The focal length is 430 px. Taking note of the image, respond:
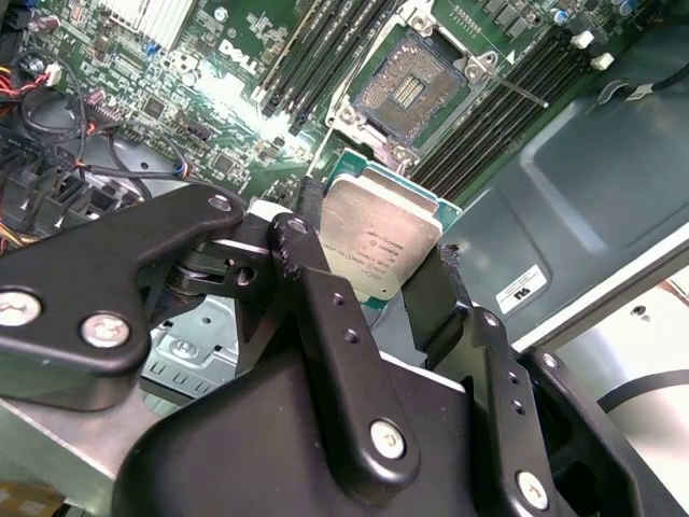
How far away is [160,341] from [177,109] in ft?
0.542

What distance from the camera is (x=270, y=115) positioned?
290 millimetres

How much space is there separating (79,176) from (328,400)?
0.906ft

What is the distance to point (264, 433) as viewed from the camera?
6.2cm

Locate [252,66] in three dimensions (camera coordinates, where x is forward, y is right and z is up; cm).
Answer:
(27.4, -5.9, 12.3)

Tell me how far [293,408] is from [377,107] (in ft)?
0.827

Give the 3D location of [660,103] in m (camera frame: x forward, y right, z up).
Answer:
(0.228, 0.172, 0.082)

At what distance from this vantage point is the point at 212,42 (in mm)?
266

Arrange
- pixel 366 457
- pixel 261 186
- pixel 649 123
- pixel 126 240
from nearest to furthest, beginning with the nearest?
pixel 366 457 → pixel 126 240 → pixel 649 123 → pixel 261 186

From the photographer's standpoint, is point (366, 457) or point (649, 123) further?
point (649, 123)

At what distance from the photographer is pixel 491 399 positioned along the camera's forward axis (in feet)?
0.281

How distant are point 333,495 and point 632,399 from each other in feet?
1.202

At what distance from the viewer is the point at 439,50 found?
0.265 m

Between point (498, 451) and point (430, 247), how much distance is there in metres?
0.085

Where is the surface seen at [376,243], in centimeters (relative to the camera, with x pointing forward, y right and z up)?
(14.8, 1.1, 0.4)

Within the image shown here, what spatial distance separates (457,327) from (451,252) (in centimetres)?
3.7

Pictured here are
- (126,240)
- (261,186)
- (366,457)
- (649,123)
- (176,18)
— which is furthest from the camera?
(261,186)

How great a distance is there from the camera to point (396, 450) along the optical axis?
0.203 ft

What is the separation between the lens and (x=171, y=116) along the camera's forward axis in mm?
294

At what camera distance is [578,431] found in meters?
0.097

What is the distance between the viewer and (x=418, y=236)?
0.146 meters

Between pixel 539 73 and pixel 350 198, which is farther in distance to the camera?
pixel 539 73

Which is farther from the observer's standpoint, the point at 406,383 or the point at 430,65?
the point at 430,65
